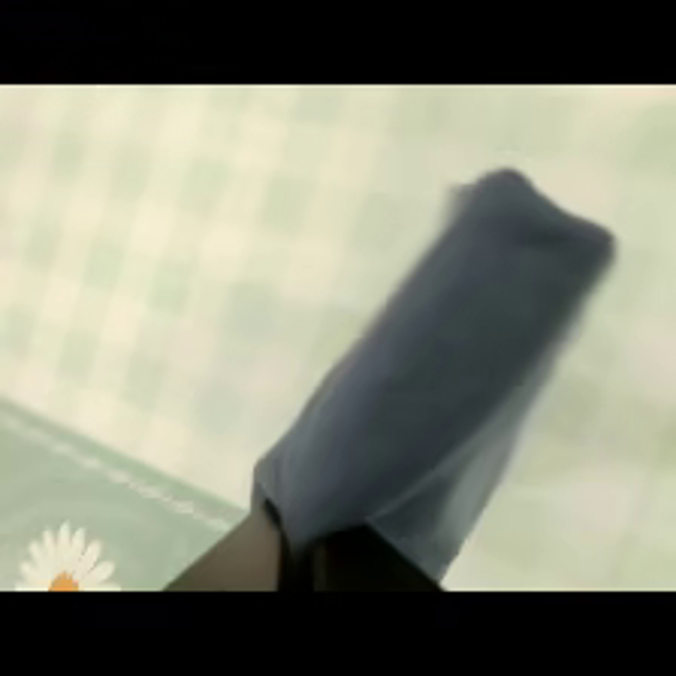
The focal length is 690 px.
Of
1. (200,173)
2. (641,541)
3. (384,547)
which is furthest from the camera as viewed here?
(200,173)

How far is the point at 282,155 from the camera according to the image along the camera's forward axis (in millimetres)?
517

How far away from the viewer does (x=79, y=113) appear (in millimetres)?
624

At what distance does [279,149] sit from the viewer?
20.42 inches

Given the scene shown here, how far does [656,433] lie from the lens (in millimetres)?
390

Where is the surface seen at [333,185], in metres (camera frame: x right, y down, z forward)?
(0.029, -0.136, 0.495)

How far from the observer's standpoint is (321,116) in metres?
0.502

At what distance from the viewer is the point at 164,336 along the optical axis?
1.851 feet

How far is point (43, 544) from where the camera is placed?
24.29 inches

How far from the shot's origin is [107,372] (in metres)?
0.591

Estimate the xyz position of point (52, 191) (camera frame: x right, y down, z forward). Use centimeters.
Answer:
(-22.1, -16.9, 63.6)

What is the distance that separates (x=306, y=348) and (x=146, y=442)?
16.4 cm

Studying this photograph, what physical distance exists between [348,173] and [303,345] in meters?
0.126

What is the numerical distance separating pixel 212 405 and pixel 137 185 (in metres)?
0.203

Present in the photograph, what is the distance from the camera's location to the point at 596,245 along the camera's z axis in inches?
15.93

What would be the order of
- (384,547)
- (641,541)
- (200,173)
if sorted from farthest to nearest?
1. (200,173)
2. (641,541)
3. (384,547)

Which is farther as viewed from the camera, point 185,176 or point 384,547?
point 185,176

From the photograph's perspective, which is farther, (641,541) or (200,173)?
(200,173)

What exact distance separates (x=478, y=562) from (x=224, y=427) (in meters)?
0.209

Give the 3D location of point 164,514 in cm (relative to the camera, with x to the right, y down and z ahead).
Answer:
(-10.4, 11.2, 55.5)

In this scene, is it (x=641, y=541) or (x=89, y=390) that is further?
(x=89, y=390)

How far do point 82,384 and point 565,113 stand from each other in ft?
1.401

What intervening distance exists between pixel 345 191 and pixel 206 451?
222mm
